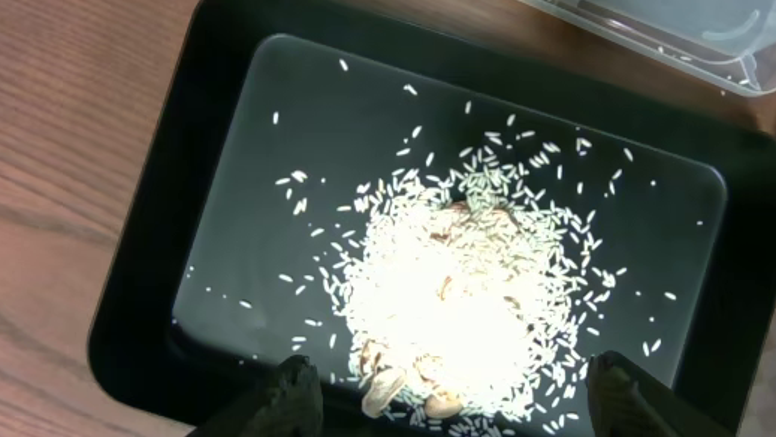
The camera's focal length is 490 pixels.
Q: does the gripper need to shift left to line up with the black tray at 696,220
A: No
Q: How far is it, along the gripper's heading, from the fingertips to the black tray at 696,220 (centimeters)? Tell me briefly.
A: 14.3 cm along the approach axis.
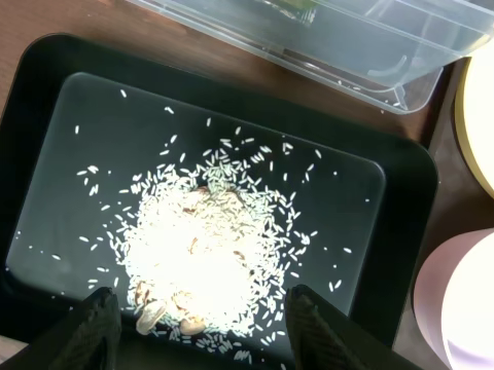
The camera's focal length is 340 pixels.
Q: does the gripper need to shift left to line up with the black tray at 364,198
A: No
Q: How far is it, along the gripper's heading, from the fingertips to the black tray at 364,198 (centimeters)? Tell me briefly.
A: 14.3 cm along the approach axis.
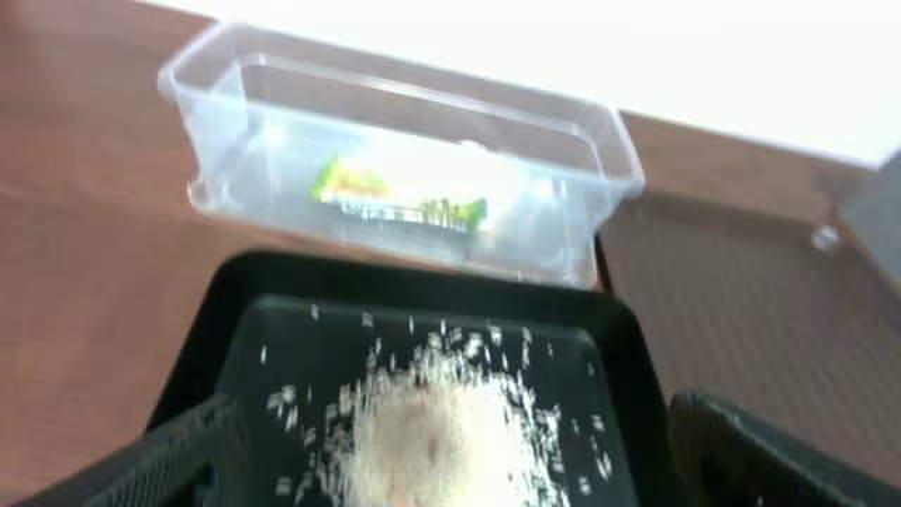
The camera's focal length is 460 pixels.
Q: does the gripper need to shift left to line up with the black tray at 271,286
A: Yes
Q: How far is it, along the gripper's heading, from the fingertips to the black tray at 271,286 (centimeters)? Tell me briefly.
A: 18.5 cm along the approach axis.
